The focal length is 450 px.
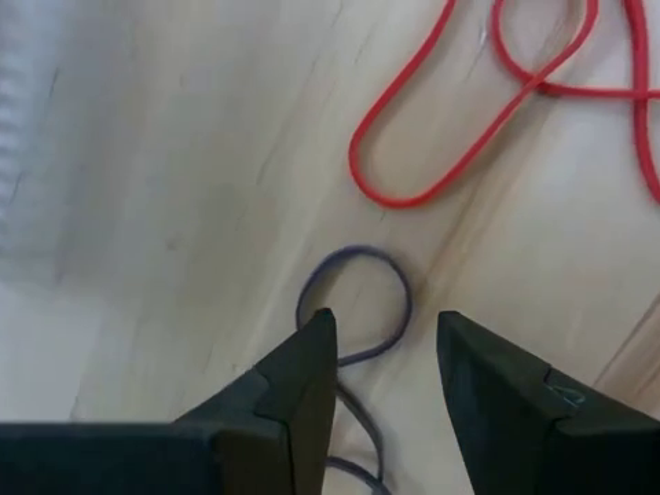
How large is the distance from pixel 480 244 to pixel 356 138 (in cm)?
4.1

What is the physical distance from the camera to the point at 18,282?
5.18 inches

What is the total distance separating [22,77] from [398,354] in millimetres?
122

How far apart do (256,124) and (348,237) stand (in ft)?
0.120

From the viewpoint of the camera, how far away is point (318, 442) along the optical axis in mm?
80

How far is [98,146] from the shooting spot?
4.67 inches

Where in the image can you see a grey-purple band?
(358,297)

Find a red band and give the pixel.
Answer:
(538, 83)

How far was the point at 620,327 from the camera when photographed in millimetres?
113

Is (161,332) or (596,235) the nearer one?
(596,235)

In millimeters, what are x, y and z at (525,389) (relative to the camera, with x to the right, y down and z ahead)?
(29, 21, 65)

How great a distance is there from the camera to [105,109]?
11.6cm

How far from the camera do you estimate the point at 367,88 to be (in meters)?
0.107

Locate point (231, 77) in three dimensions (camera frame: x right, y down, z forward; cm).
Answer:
(-2.4, -4.2, 11.0)

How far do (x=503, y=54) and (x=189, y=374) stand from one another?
119 mm

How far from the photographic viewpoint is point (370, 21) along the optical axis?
10.3cm

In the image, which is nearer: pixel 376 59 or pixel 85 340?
pixel 376 59

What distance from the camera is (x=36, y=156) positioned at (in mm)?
121
